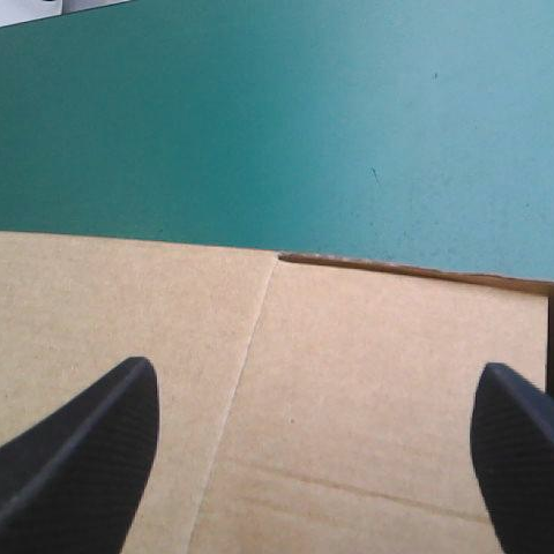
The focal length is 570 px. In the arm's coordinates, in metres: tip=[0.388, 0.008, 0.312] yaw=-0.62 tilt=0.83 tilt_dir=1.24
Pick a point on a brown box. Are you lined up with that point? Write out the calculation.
Brown box: pixel (319, 375)
Going straight down, the gripper lands at: (359, 427)
Error right in the picture ≈ -0.012 m
Error up in the picture ≈ 0.016 m
Picture right, in the arm's axes = (cos(yaw), sin(yaw)) = (cos(-0.62), sin(-0.62)) = (0.814, -0.581)
Picture up, in the arm's axes = (-sin(yaw), cos(yaw)) = (0.581, 0.814)
Move = error right · picture right + error up · picture up = -0.012 · (0.814, -0.581) + 0.016 · (0.581, 0.814) = (0.000, 0.020) m
New position = tip + move = (0.388, 0.008) + (0.000, 0.020) = (0.388, 0.028) m
Length of the move = √(0.000² + 0.020²) = 0.02000 m
Lined up (within 0.02 m)? 0.02000 ≥ 0.02, so no
